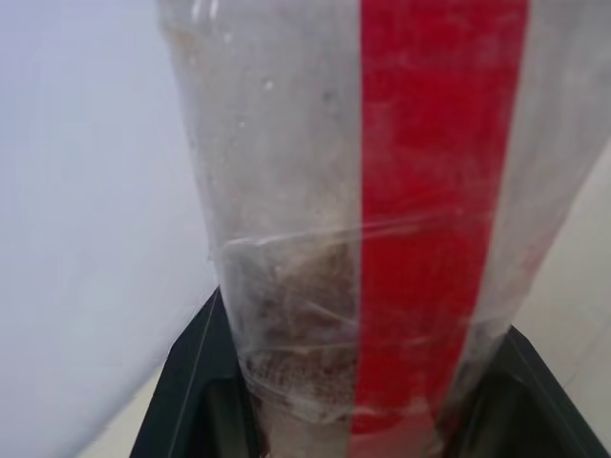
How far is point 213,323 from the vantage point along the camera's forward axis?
72mm

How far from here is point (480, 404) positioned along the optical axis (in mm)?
70

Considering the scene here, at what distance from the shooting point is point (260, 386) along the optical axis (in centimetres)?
6.4

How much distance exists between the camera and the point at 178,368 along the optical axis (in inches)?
2.56
